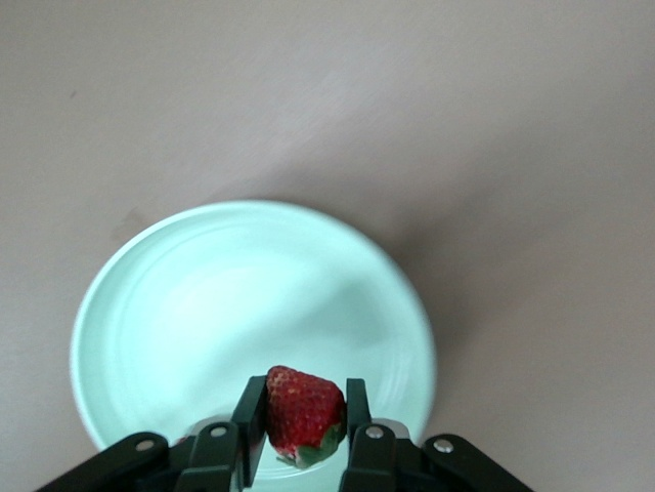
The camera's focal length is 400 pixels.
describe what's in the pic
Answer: A black two-finger gripper holds a strawberry over a pale mint-green plate on a plain greyish-beige surface.
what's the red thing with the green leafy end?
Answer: It's a strawberry.
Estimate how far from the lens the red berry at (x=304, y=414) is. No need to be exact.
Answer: approx. 14 centimeters
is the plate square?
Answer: No, the plate is round.
